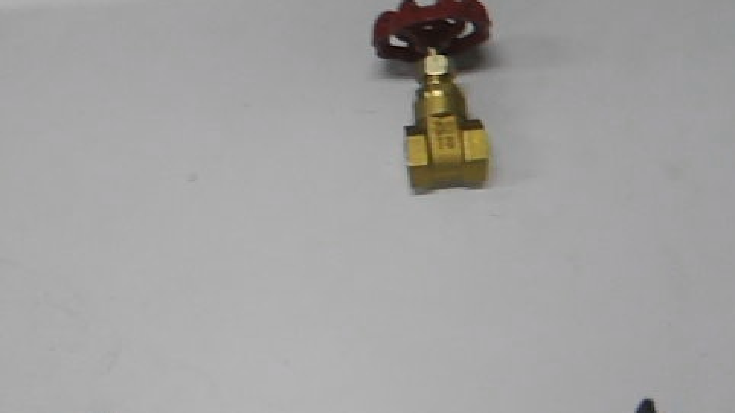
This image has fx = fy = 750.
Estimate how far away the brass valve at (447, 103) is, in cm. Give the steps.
Actual size ≈ 5.4 cm
Opposite edges: (447, 58), (447, 185)
Size in the image = 185 - 58 = 127 px
Distance from the camera = focal length * actual size / size in the image = 750 * 5.4 / 127 = 31.9 cm
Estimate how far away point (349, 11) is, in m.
0.364
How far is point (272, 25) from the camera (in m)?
0.365
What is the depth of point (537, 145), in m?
0.338
